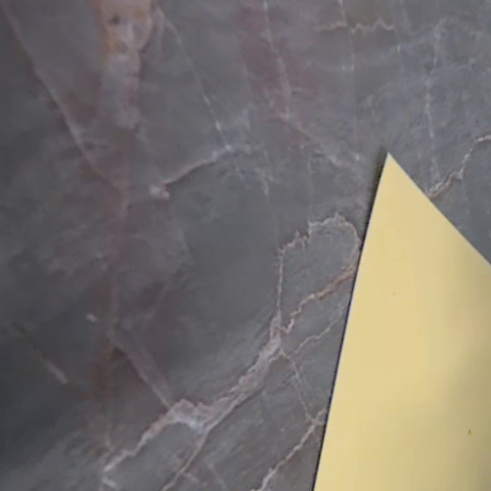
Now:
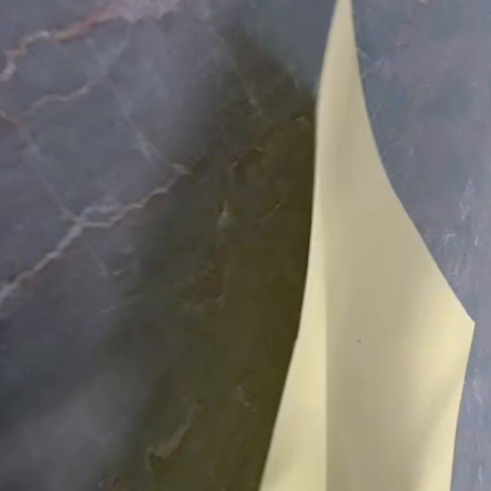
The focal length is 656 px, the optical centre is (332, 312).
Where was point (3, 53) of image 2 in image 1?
[288, 314]
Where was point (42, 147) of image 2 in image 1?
[300, 373]
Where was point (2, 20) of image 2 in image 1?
[290, 292]
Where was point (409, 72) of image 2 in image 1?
out of view
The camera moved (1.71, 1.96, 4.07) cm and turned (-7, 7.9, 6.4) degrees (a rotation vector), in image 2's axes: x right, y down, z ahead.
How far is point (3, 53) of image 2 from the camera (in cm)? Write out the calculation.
In image 1: (288, 314)
Lens distortion: small, but non-square pixels can throw off triangulation
Estimated depth: about 9.0 cm
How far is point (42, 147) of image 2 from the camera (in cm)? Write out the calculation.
In image 1: (300, 373)
Lens distortion: small, but non-square pixels can throw off triangulation
Estimated depth: about 9.6 cm
